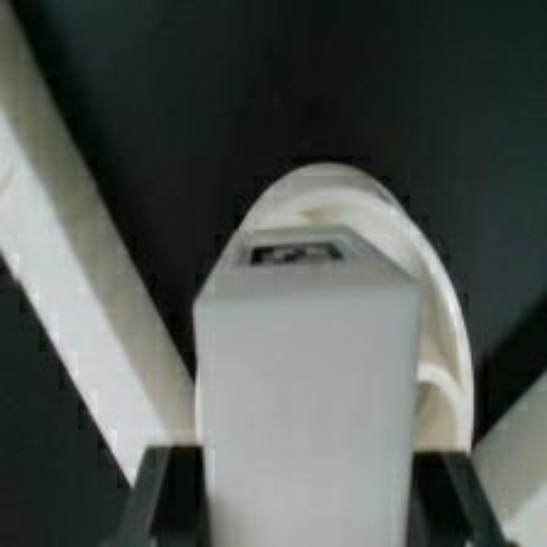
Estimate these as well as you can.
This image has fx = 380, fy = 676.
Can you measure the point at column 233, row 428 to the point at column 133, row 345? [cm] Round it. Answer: Around 9 centimeters, point to point.
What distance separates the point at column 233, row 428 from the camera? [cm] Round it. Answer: 7 centimeters.
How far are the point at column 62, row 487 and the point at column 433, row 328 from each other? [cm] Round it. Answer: Roughly 18 centimeters.
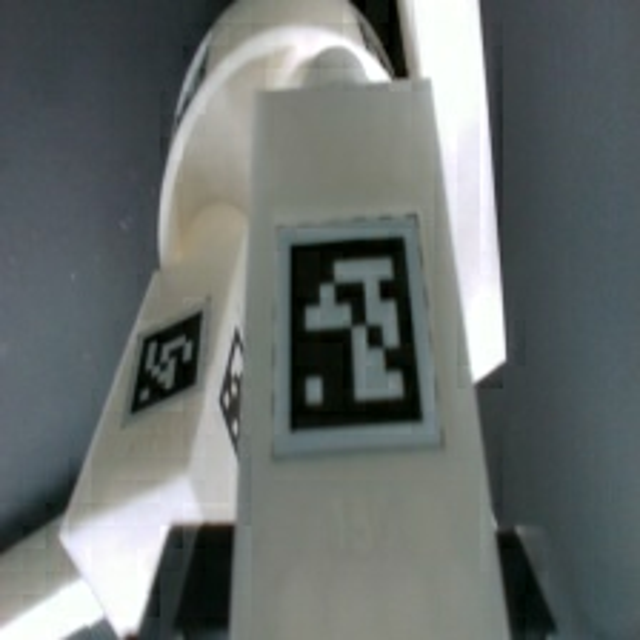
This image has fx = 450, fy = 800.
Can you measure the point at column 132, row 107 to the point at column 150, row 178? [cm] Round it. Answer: Around 2 centimeters, point to point.
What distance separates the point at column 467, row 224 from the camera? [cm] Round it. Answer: 18 centimeters.
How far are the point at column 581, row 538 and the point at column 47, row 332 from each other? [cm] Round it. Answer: Roughly 35 centimeters.
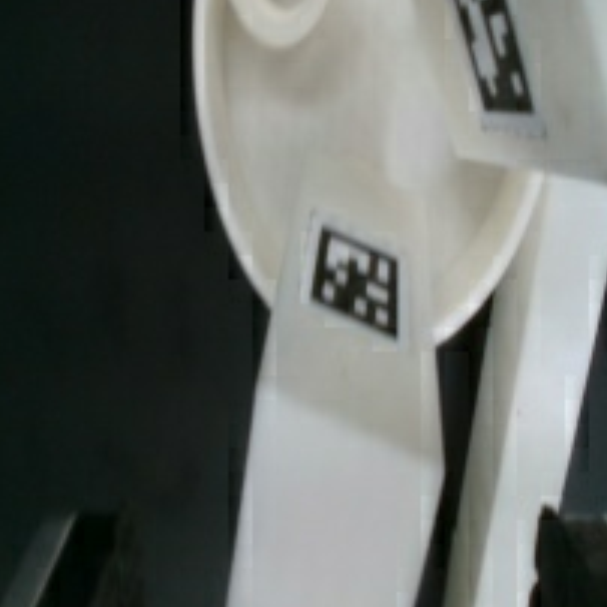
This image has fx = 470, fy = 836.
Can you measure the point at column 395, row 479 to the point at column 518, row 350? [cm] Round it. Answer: Around 8 centimeters, point to point.
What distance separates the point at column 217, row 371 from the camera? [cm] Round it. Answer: 19 centimeters.
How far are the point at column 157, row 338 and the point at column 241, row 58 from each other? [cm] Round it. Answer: Roughly 7 centimeters.
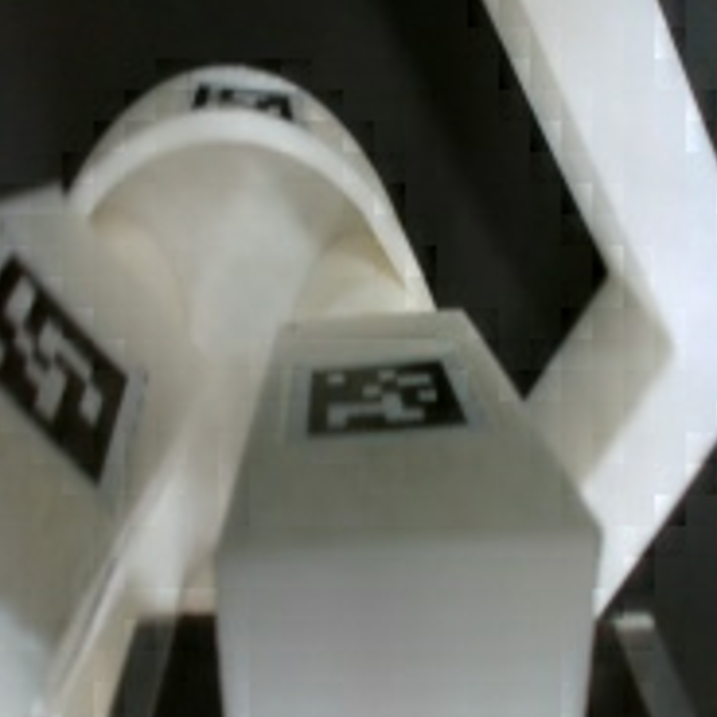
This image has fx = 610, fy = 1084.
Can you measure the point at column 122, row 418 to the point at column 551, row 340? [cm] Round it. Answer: Around 11 centimeters, point to point.
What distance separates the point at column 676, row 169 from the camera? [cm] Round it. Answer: 13 centimeters.
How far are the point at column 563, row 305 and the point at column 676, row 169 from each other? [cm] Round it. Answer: Roughly 4 centimeters.
